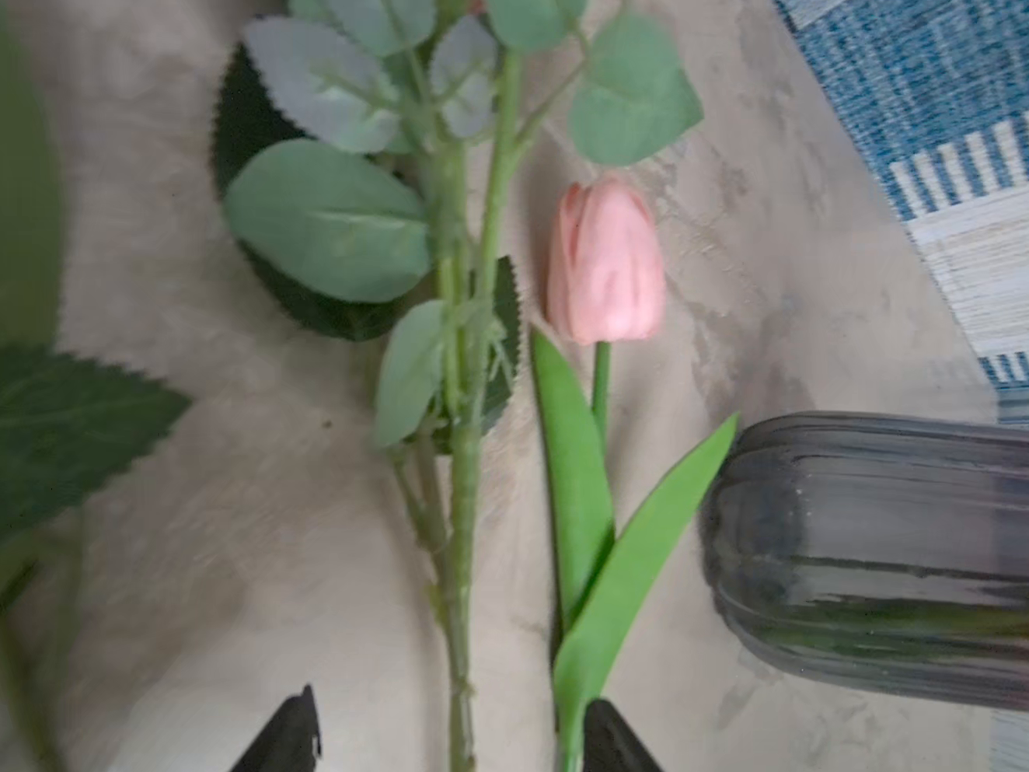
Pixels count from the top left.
Tell me how far it is between the short pink tulip near (606, 275) and the flower stem near (5, 651). (Unit: cm) Leave out the unit.
14.9
What's the actual width across the short pink tulip near (606, 275)? (Unit: cm) Leave out the unit.
3.1
Which is farther from the spot the photo was taken from, the flower stem near (5, 651) or the short pink tulip near (606, 275)?
short pink tulip
